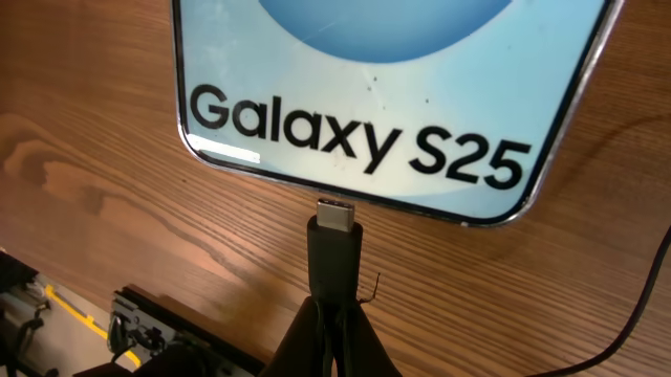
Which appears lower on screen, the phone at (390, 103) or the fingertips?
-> The fingertips.
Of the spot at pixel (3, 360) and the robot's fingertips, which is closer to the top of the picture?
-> The robot's fingertips.
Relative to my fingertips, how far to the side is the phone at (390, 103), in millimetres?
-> 11 millimetres right.
